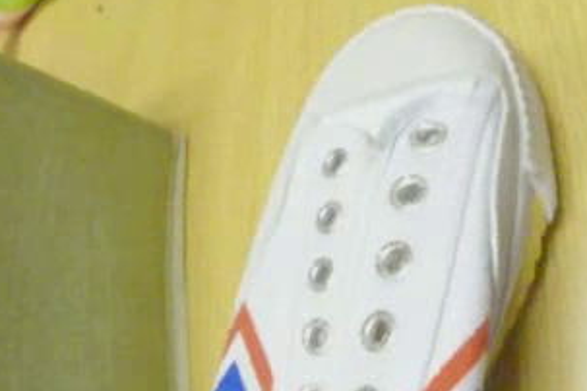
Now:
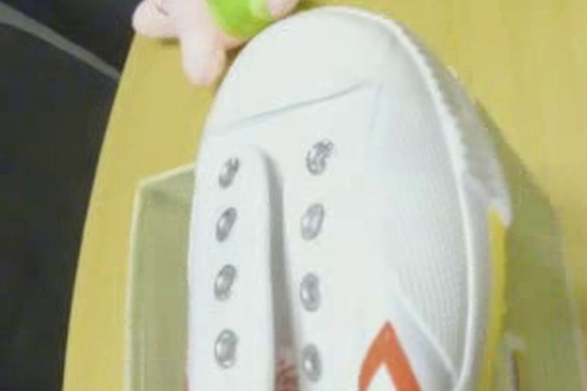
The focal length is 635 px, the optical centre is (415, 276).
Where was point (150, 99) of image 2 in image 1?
out of view
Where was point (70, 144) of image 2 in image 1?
out of view
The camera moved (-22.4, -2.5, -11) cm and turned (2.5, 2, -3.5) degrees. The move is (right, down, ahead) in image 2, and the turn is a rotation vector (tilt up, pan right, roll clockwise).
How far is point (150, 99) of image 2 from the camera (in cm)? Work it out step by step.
Same point in image 1: out of view, so can't triangulate
Estimated depth ~ 68.9 cm
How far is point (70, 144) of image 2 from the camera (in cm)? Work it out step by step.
Same point in image 1: out of view, so can't triangulate
Estimated depth ~ 98.2 cm
